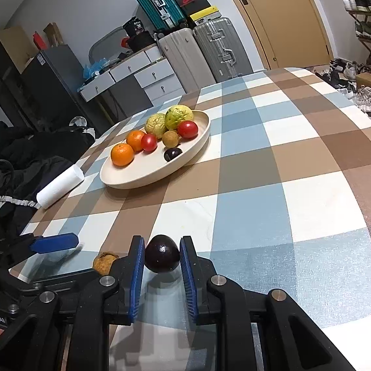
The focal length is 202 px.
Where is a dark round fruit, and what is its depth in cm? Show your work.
Pixel: (162, 255)
Endpoints: (161, 272), (163, 234)
Apparent span = √((163 - 161)² + (272 - 234)²) = 38 px
Actual span ≈ 2.6 cm
Depth = focal length · actual span / apparent span = 202 · 2.6 / 38 = 13.8 cm
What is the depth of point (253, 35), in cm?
166.8
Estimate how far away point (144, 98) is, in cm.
239.3
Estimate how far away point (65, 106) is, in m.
2.112
